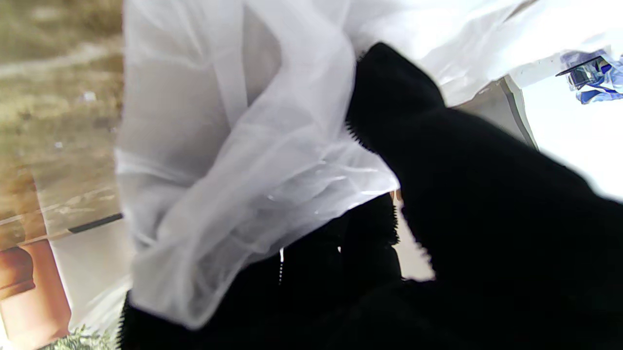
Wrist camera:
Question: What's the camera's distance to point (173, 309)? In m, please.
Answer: 0.074 m

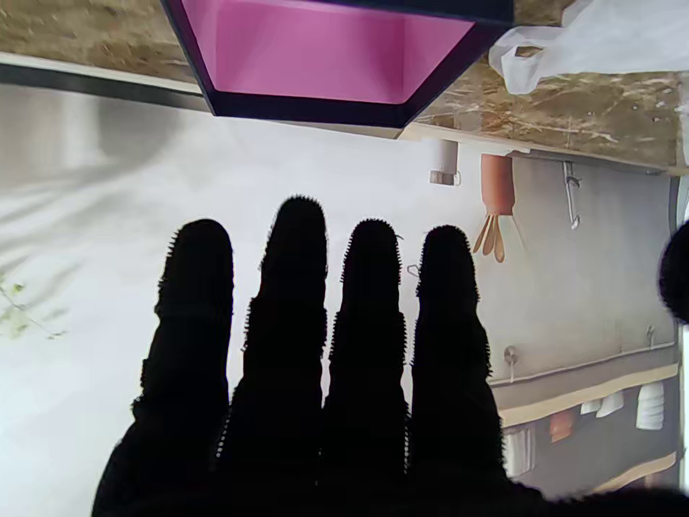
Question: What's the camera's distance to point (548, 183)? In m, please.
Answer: 0.673 m

